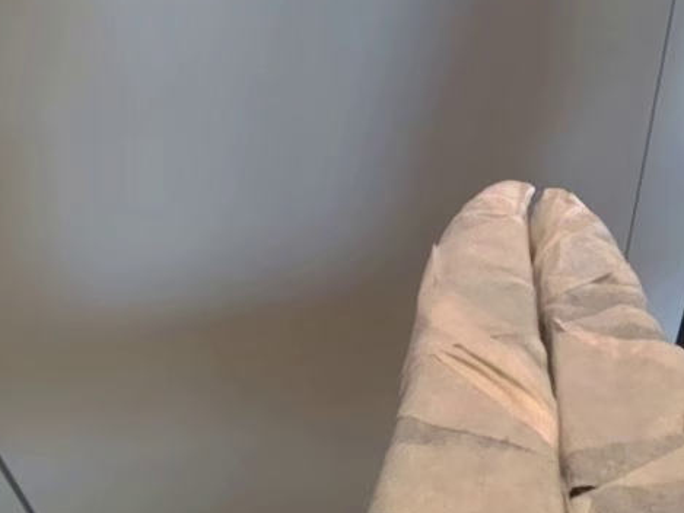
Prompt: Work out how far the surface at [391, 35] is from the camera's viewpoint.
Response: Approximately 20.1 in.

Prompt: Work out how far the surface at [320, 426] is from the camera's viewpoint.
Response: Approximately 28.7 in.

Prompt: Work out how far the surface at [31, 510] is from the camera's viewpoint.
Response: Approximately 27.0 in.

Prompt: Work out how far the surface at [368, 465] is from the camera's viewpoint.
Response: Approximately 31.0 in.

